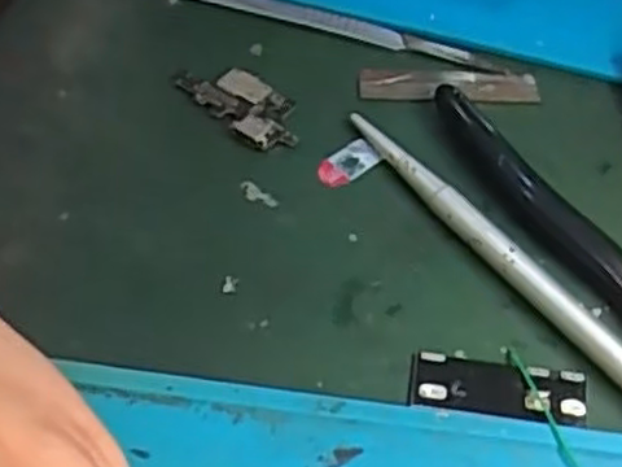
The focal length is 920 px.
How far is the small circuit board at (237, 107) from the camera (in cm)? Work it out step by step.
Edges: (184, 72), (283, 145)
Physical size ≈ 3.7 cm
Size in pixels = sqrt((283 - 184)^2 + (145 - 72)^2) = 123 px
Distance from the camera = focal length * physical size / size in pixels = 920 * 3.7 / 123 = 27.7 cm
